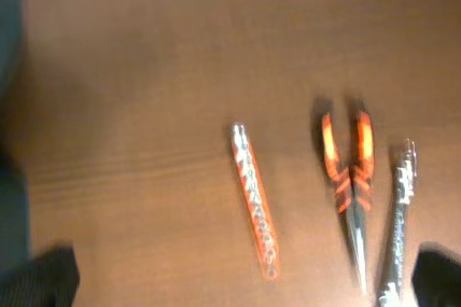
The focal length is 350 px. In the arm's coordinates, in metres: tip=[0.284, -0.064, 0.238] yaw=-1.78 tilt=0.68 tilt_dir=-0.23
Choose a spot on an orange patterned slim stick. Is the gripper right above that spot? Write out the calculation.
Orange patterned slim stick: pixel (255, 201)
Spot straight below the gripper: (241, 235)
Gap right in the picture ~ 0.014 m
Gap up in the picture ~ 0.033 m
Picture right, in the arm's axes = (cos(yaw), sin(yaw)) = (cos(-1.78), sin(-1.78)) = (-0.208, -0.978)
Picture up, in the arm's axes = (-sin(yaw), cos(yaw)) = (0.978, -0.208)
Move = gap right * picture right + gap up * picture up = 0.014 * (-0.208, -0.978) + 0.033 * (0.978, -0.208) = (0.029, -0.021) m
New position = tip + move = (0.284, -0.064) + (0.029, -0.021) = (0.313, -0.085) m
Length of the move = sqrt(0.029**2 + (-0.021)**2) = 0.036 m
Lined up (within 0.02 m)? 0.036 >= 0.02, so no
